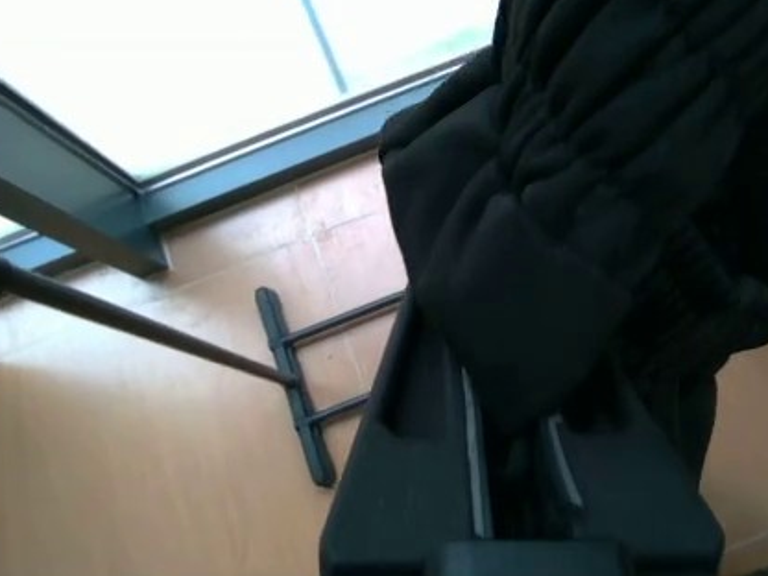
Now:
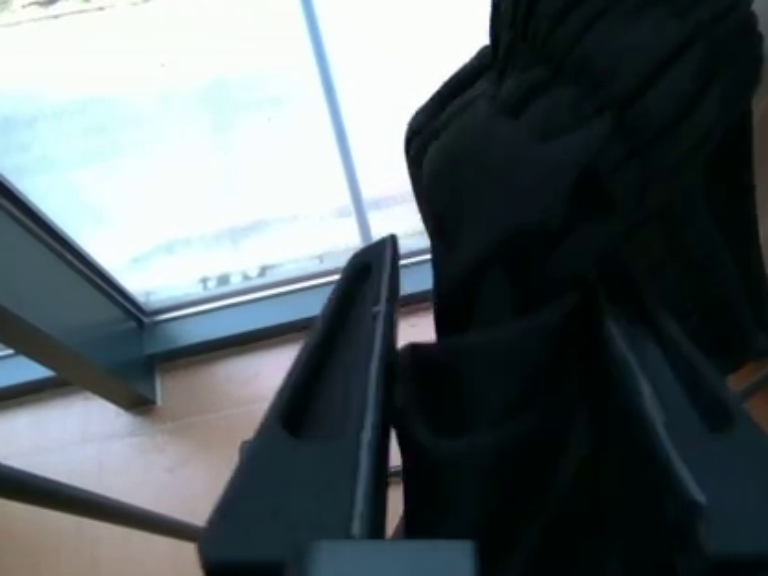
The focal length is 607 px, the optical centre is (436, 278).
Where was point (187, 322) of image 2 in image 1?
[179, 187]
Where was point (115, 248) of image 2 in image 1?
[89, 116]
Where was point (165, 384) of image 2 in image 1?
[172, 250]
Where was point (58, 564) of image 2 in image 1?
[112, 420]
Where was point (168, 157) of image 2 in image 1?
[117, 3]
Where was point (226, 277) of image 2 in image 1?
[207, 136]
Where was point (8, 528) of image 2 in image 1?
[60, 397]
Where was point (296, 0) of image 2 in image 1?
out of view
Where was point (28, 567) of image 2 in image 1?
[87, 426]
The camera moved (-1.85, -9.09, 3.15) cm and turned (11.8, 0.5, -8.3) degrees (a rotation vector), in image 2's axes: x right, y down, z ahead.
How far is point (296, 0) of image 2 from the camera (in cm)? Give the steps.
Same point in image 1: out of view, so can't triangulate
Depth by eye ~ 71.9 cm
